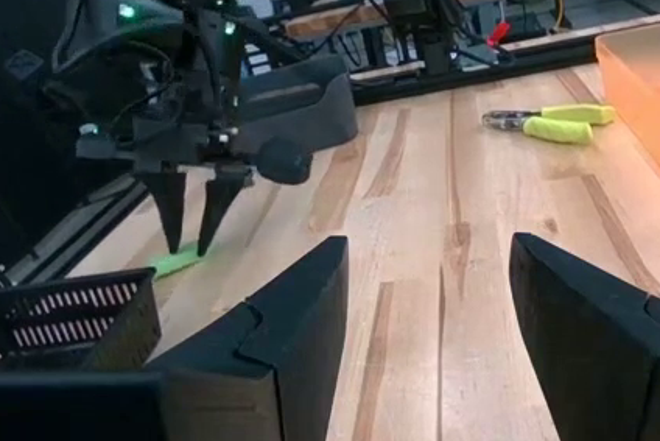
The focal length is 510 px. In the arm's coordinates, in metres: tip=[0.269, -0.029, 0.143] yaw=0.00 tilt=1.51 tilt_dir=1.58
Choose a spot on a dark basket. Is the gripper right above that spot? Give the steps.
Dark basket: pixel (77, 324)
Where the gripper would land: below the image
Error right in the image ≈ -0.278 m
Error up in the image ≈ 0.202 m
Image right, in the arm's axes = (cos(yaw), sin(yaw)) = (cos(0.00), sin(0.00)) = (1.000, 0.000)
Image up, in the arm's axes = (-sin(yaw), cos(yaw)) = (0.000, 1.000)
Move = error right × image right + error up × image up = -0.278 × (1.000, 0.000) + 0.202 × (0.000, 1.000) = (-0.278, 0.202) m
New position = tip + move = (0.269, -0.029) + (-0.278, 0.202) = (-0.009, 0.173) m
Length of the move = √((-0.278)² + 0.202²) = 0.344 m
Lined up (within 0.02 m)? 0.344 ≥ 0.02, so no
